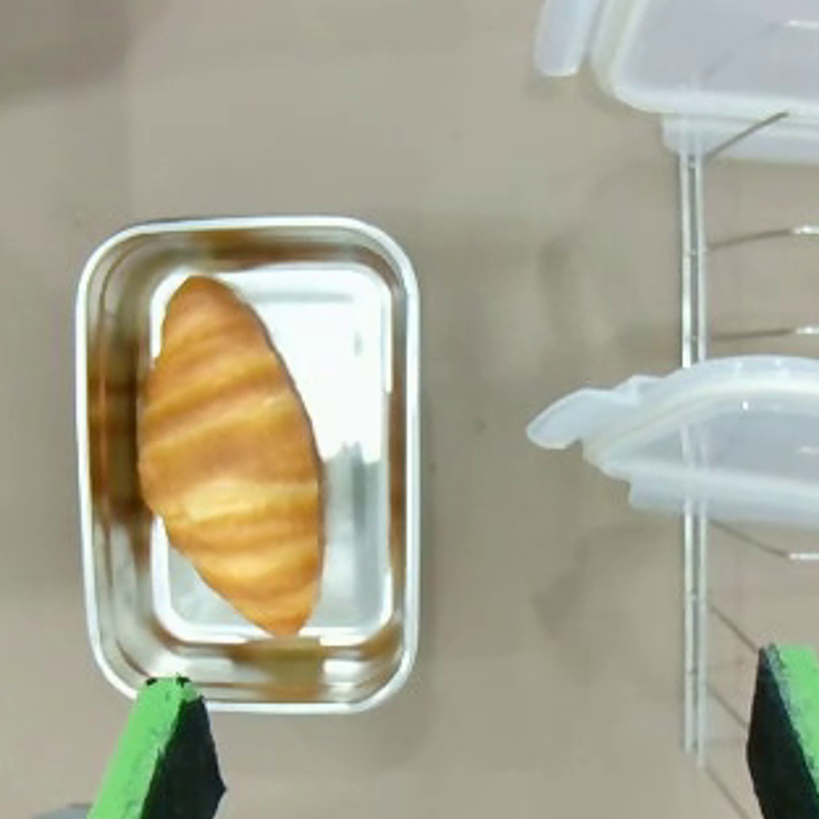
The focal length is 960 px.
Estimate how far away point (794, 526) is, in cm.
41.0
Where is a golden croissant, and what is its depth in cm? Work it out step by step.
Position in the image: (229, 452)
Edges: (231, 287), (231, 602)
Apparent size = 602 - 287 = 315 px
True size ≈ 12.5 cm
Depth = focal length * true size / apparent size = 960 * 12.5 / 315 = 38.1 cm
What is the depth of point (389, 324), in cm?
38.5
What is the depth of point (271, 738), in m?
0.41
